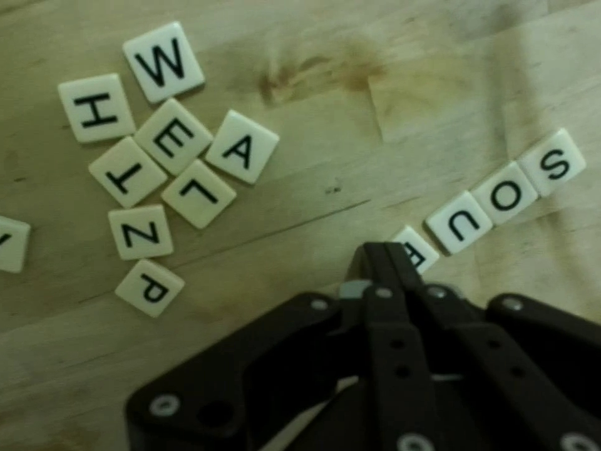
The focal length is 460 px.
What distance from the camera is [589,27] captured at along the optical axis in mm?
149

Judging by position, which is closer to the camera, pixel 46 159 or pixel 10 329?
pixel 46 159

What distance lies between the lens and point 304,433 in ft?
0.271

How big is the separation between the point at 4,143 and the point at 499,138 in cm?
16.6

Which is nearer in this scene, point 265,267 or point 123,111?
point 123,111

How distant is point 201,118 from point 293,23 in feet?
0.135

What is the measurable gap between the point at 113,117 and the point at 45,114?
0.073ft

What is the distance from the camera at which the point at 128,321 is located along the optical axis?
0.580ft

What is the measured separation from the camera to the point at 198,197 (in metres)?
0.156

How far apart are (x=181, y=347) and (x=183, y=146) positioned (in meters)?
0.082

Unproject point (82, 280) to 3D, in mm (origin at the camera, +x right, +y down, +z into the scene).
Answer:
(-80, 20, 168)

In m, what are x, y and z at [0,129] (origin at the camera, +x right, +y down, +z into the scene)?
(-0.095, -0.031, 0.146)

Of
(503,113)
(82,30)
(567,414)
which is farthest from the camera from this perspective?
(503,113)

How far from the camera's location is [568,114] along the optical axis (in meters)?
0.160

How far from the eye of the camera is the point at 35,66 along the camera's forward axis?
0.140 meters

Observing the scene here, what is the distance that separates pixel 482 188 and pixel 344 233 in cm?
5.2

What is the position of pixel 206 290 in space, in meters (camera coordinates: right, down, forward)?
(-0.036, 0.025, 0.174)

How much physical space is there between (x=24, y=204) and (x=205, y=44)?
0.269 feet

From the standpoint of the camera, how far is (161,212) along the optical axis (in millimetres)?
157

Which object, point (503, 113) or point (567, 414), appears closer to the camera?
point (567, 414)

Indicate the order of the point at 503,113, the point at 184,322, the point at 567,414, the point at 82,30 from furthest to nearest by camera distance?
the point at 184,322, the point at 503,113, the point at 82,30, the point at 567,414

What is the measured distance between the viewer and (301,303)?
0.119 m

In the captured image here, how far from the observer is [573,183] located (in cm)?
17.0
